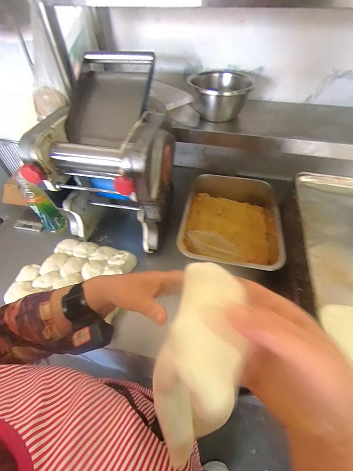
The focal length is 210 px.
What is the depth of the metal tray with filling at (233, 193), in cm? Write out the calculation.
Edges: (176, 238), (284, 238)
Physical size: about 32.5 cm
Size in the image = 284 - 176 = 108 px
Depth = focal length * physical size / size in the image = 210 * 32.5 / 108 = 63.2 cm
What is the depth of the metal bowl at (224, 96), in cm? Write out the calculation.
Edges: (187, 83), (253, 83)
Physical size: about 20.6 cm
Size in the image = 253 - 187 = 66 px
Depth = focal length * physical size / size in the image = 210 * 20.6 / 66 = 65.5 cm
